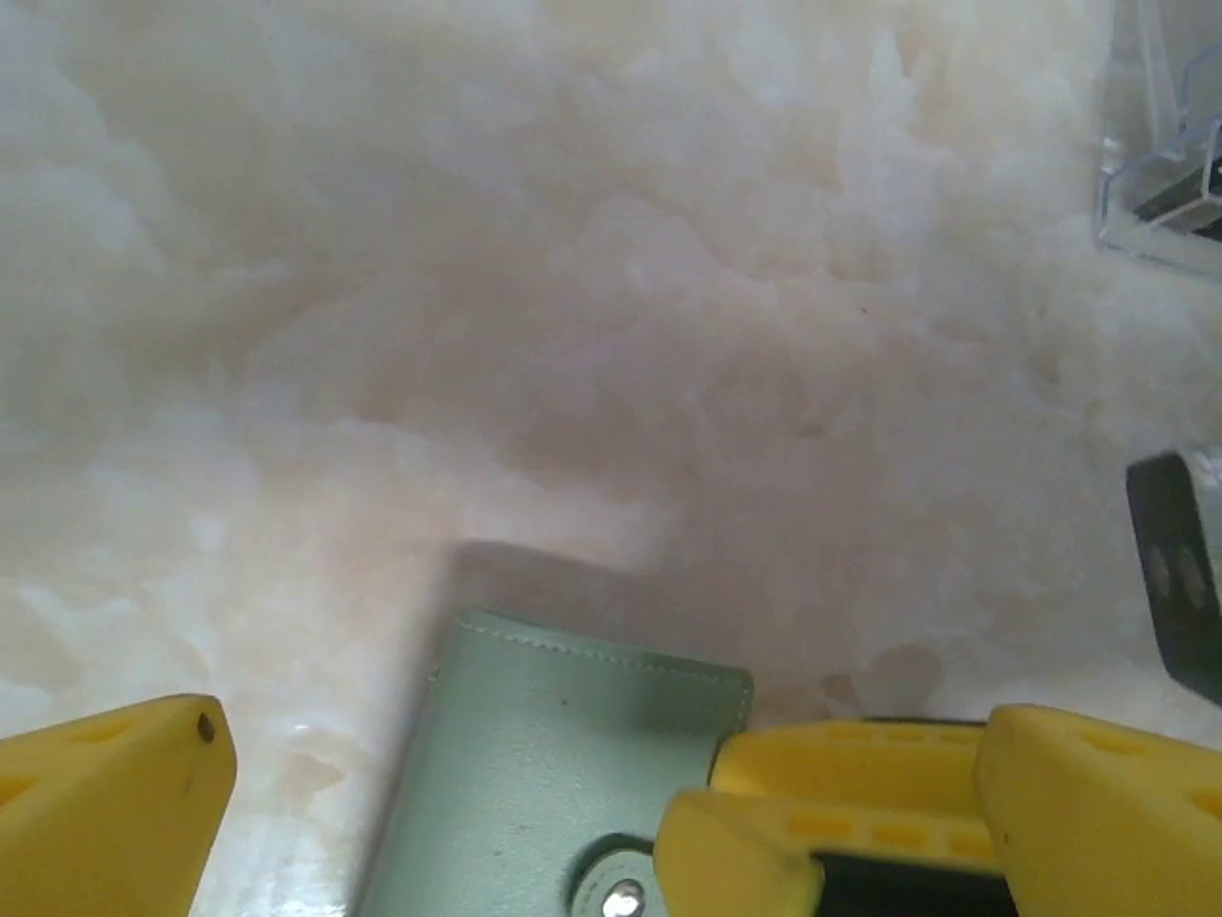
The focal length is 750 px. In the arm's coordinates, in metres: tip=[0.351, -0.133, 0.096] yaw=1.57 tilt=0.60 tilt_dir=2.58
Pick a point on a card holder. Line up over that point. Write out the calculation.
Card holder: at (554, 746)
Spot straight below the gripper: (497, 646)
Gap right in the image ~ 0.012 m
Gap up in the image ~ -0.021 m
Image right, in the arm's axes = (cos(yaw), sin(yaw)) = (cos(1.57), sin(1.57)) = (0.001, 1.000)
Image up, in the arm's axes = (-sin(yaw), cos(yaw)) = (-1.000, 0.001)
Move = gap right * image right + gap up * image up = 0.012 * (0.001, 1.000) + (-0.021) * (-1.000, 0.001) = (0.021, 0.012) m
Goal = tip + move = (0.351, -0.133) + (0.021, 0.012) = (0.372, -0.121) m
Distance to move = sqrt(0.021**2 + 0.012**2) = 0.024 m
Lined up before moving (within 0.02 m)? 0.024 >= 0.02, so no
